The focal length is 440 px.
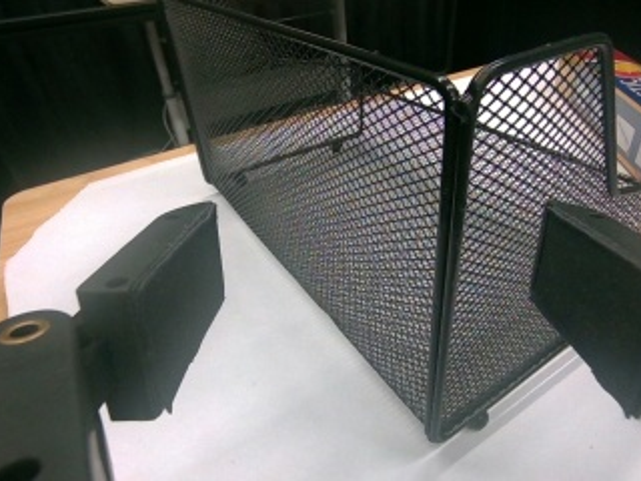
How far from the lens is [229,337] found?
25.5 cm

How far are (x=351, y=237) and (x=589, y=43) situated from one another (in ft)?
0.353

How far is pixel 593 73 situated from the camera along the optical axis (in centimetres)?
11.2

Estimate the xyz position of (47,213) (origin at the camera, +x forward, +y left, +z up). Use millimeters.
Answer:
(434, 261, 26)

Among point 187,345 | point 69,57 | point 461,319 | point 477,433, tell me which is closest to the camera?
point 187,345

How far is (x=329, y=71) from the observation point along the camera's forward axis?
0.142 metres

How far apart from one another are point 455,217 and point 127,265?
7.8cm

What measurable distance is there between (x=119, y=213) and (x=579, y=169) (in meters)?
0.364

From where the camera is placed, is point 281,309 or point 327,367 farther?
point 281,309

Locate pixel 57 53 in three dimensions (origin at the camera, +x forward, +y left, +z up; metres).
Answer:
(1.522, 0.885, 0.632)

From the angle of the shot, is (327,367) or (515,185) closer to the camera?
(515,185)

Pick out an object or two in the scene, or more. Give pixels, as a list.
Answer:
- black wire-mesh basket (407,211)

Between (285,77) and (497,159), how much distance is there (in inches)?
3.97

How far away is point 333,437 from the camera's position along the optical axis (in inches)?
7.75

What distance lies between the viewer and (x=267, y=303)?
0.275 metres

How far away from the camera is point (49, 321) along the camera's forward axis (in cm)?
7.2

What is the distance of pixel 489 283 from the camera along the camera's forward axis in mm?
140

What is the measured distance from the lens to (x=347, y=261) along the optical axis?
0.648ft
